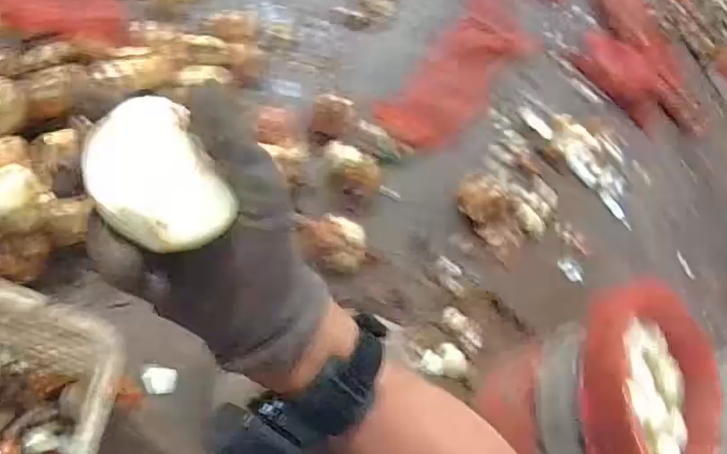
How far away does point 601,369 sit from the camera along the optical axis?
25.51 inches

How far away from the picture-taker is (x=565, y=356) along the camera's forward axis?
2.518 feet

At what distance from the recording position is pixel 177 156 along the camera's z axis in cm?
21.7

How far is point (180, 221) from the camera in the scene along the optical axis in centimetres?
21.9

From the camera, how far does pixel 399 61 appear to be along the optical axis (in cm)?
120.9

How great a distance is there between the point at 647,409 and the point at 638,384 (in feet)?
0.13

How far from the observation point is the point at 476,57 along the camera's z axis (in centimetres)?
134.7

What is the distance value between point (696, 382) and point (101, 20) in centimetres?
117.9

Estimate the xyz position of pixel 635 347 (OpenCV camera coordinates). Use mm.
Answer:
(409, 157, 724)

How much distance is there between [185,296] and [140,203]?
63mm

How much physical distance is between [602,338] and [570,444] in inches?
6.29

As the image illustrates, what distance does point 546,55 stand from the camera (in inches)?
59.28

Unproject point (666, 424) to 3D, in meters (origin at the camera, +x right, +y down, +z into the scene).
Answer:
(0.480, 0.269, 0.705)

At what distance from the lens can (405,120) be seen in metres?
1.12

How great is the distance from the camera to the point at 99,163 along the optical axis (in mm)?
208

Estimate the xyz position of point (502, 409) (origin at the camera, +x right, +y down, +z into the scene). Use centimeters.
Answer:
(22.4, 26.9, 79.5)
